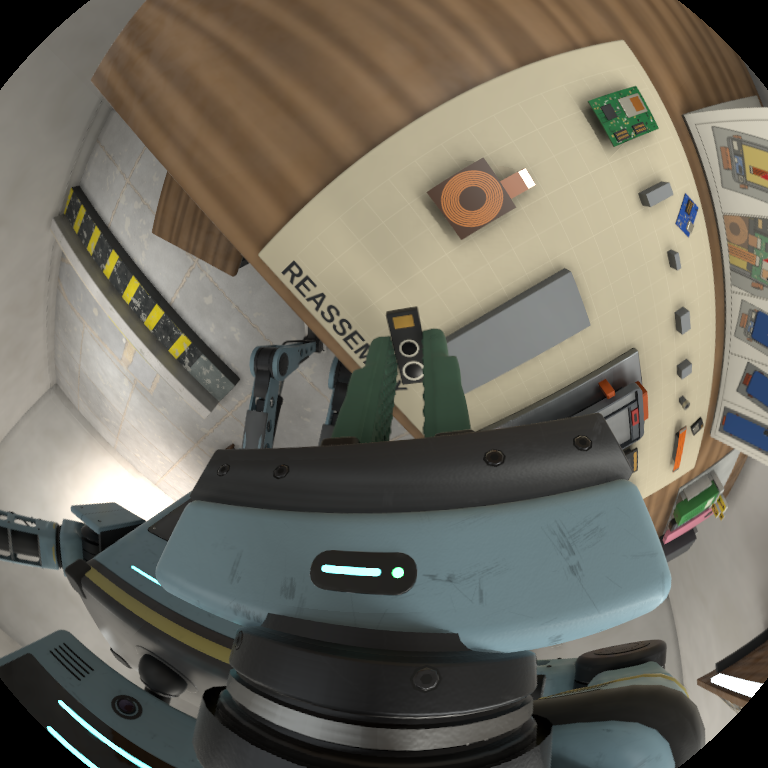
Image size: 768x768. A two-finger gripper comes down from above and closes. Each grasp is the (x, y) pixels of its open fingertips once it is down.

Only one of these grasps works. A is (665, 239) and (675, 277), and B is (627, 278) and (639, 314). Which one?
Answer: A

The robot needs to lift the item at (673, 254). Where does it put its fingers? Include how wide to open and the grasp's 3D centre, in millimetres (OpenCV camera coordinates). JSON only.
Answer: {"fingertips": [[660, 265], [681, 252]], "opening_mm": 28, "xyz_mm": [223, -97, 132]}

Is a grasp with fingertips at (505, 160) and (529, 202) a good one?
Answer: Yes

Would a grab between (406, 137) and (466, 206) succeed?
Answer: No

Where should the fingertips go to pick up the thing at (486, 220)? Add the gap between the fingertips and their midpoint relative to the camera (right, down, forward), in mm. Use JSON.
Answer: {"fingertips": [[454, 153], [506, 230]], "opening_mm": 57, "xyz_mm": [58, -114, 140]}

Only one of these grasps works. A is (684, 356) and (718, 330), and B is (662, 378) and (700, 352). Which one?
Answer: B

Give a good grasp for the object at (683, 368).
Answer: [[681, 382], [683, 349]]

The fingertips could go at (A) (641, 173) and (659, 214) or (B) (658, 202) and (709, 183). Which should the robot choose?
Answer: A

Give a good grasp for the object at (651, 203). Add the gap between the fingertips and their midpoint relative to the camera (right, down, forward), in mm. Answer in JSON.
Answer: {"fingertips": [[645, 172], [659, 213]], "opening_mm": 33, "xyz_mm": [190, -134, 109]}

